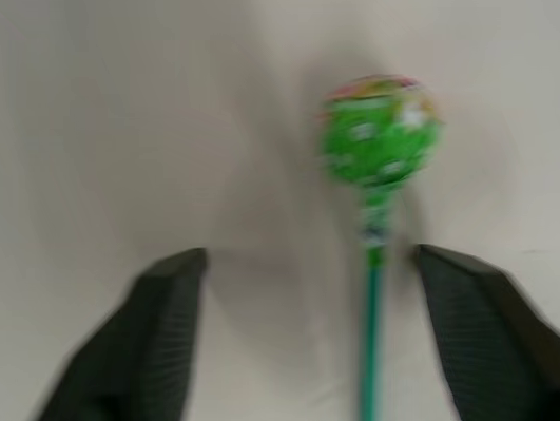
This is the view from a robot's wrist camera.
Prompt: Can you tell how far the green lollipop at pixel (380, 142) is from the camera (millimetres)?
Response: Depth: 83mm.

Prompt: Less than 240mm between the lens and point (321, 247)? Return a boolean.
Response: true

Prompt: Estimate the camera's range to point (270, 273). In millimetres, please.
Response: 103mm, roughly.

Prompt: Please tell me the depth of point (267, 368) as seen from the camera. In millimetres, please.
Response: I'd estimate 103mm.

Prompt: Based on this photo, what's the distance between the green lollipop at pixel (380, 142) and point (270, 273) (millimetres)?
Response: It comes to 42mm.

